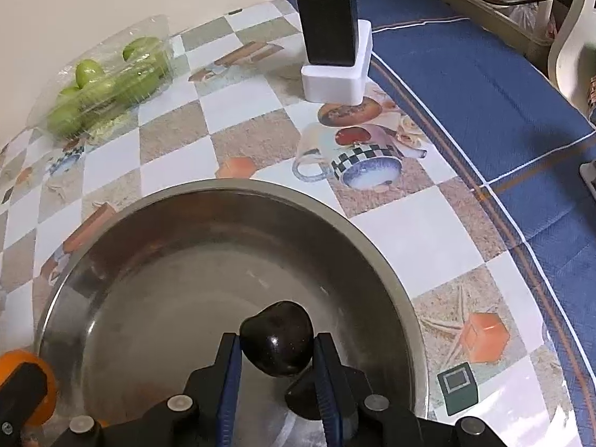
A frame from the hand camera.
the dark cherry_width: 1.1 inches
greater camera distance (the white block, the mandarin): the white block
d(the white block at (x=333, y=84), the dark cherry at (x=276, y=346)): 8.2 inches
